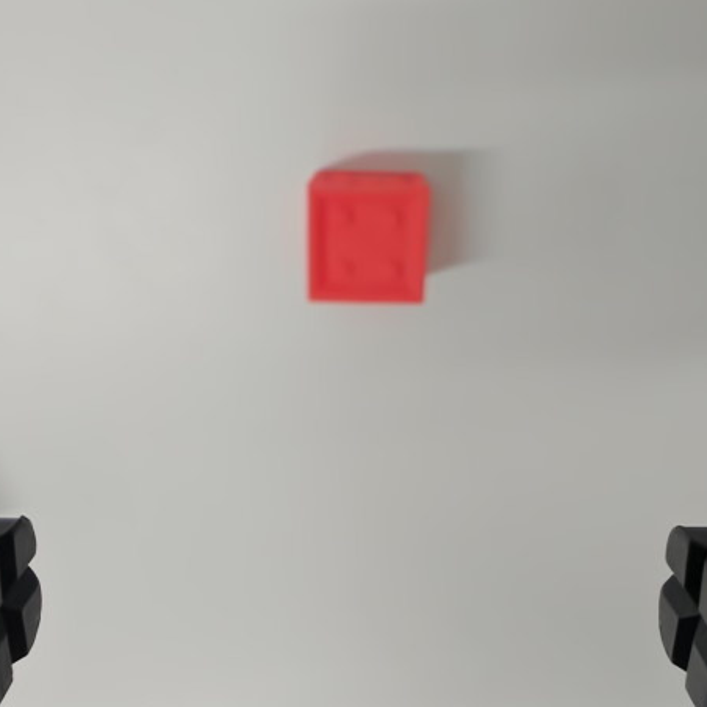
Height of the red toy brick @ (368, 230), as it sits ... 0.052 m.
